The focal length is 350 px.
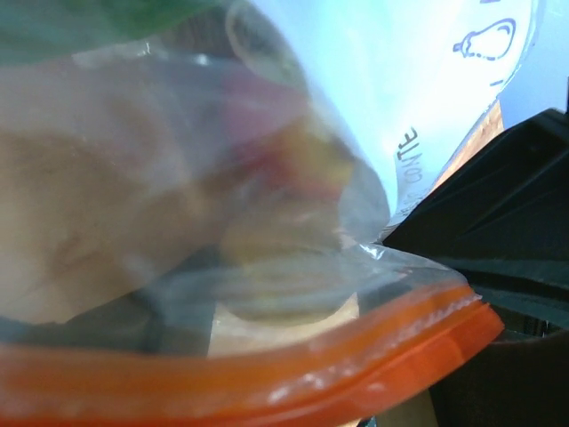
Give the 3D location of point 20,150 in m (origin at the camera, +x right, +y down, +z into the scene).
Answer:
(-0.085, -0.021, 0.108)

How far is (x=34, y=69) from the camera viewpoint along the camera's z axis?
0.11 meters

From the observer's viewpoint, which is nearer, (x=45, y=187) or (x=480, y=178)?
(x=45, y=187)

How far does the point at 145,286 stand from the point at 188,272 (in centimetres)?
1.9

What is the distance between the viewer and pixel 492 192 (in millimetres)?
128

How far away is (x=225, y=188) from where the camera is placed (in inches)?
6.17

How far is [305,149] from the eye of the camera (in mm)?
170

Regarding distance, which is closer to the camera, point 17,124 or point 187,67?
point 17,124

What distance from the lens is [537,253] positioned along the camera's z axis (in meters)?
0.11

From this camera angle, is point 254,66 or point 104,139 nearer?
point 104,139

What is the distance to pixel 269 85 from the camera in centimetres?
16.1

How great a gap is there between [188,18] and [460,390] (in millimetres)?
144

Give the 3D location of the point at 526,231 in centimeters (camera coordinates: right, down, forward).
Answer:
(8.0, 0.5, 11.6)

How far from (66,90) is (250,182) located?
78 millimetres

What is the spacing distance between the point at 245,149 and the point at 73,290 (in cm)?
8.8

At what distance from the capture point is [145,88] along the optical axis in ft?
0.43

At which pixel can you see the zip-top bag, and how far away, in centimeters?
(267, 133), 16.2 centimeters

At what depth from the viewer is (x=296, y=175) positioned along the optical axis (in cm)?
16.9
